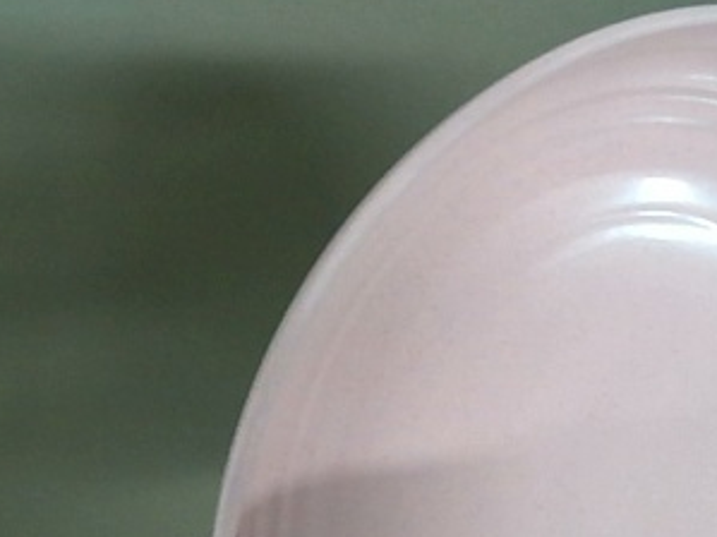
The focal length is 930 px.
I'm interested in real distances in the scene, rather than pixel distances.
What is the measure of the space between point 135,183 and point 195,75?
5.9 centimetres

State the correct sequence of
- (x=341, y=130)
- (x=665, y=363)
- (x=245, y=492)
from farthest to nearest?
(x=341, y=130) → (x=665, y=363) → (x=245, y=492)

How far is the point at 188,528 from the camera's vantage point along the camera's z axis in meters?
0.52

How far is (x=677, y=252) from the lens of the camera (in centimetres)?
20.0

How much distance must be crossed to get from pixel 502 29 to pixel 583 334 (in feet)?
1.05

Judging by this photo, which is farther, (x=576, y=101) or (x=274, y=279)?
(x=274, y=279)

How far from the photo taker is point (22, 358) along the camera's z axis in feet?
1.48

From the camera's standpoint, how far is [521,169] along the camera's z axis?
0.18 m

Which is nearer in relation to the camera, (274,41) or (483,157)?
(483,157)

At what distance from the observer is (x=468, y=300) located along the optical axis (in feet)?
0.59

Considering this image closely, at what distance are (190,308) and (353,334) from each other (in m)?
0.32

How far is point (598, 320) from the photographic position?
19.5cm

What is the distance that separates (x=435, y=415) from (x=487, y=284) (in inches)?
1.08

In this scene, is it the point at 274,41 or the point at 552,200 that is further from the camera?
the point at 274,41

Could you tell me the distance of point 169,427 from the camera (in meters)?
0.49

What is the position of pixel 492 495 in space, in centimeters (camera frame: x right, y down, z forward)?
(2.6, 4.5, 19.0)

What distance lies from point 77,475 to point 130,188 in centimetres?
16.0

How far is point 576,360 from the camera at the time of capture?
0.19 meters

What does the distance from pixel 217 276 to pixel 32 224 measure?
0.10 meters

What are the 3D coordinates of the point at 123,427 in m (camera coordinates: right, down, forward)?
(-0.125, 0.084, 0.485)

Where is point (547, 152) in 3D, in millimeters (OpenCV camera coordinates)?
(36, -22, 182)

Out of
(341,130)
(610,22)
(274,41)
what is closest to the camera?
(274,41)

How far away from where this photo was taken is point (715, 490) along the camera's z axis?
21.4 centimetres
